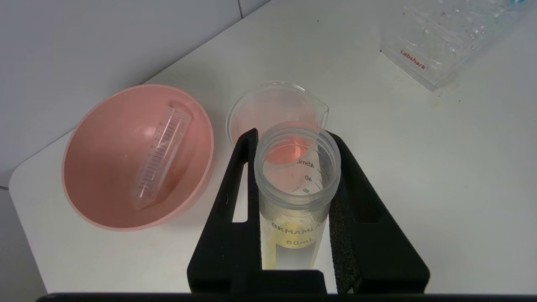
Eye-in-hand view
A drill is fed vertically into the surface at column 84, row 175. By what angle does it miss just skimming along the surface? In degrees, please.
Roughly 16 degrees

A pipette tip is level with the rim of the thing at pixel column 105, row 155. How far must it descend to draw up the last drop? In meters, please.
Roughly 0.07 meters

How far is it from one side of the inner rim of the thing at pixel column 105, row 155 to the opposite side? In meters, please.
Roughly 0.14 meters

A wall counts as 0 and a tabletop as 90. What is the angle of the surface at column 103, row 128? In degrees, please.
Roughly 21 degrees

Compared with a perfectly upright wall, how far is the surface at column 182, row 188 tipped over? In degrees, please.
Roughly 62 degrees

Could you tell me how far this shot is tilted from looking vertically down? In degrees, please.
Roughly 21 degrees

